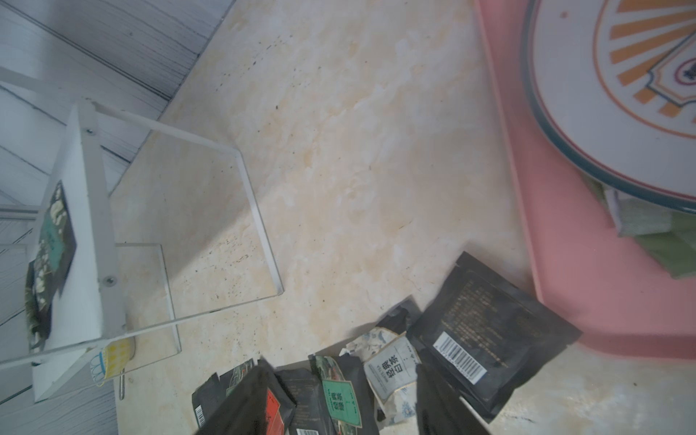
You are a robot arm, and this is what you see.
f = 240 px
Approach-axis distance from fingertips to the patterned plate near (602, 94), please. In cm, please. 9.1 cm along the approach axis.
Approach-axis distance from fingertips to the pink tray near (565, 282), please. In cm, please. 6.2 cm along the approach axis.
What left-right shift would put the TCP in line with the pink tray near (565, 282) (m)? I'd say 0.138 m right.
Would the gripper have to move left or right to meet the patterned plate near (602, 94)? For the patterned plate near (602, 94), it's right.
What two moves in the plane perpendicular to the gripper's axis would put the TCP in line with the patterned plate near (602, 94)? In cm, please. Go 14.2 cm right and 9.1 cm up.
